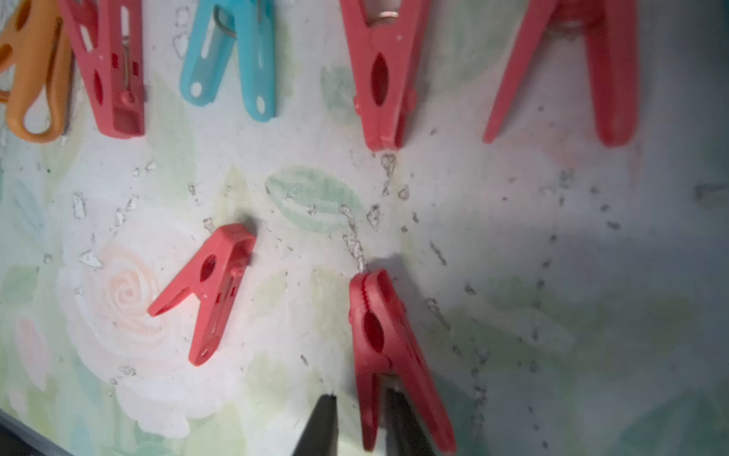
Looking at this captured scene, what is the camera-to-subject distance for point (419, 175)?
8.8 centimetres

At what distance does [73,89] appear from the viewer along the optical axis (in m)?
0.12

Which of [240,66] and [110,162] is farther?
[110,162]

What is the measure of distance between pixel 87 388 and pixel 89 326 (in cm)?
3.7

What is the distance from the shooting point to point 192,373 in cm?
12.5

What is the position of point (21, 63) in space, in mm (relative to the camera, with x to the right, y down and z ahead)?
(-133, -60, 110)

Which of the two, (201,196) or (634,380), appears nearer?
(634,380)

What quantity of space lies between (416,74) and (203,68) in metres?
0.07

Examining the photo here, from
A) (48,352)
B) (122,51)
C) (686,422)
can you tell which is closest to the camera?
(686,422)

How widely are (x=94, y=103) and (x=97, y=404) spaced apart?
146 millimetres

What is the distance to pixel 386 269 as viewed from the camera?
9.4 cm

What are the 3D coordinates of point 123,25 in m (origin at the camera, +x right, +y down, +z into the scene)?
(-0.091, -0.071, 0.109)

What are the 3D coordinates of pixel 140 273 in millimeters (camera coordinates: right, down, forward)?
(-102, 19, 126)

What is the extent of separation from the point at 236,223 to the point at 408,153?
6.4 centimetres

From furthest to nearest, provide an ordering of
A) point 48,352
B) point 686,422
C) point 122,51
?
point 48,352
point 122,51
point 686,422

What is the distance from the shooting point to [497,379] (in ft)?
0.29

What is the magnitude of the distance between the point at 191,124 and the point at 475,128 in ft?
0.33

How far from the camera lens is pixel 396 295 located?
0.301 ft

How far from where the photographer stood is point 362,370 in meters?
0.09

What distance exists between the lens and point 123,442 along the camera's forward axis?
0.14 m

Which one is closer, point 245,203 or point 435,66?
point 435,66

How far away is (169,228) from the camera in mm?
119

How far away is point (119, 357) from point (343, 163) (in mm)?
147
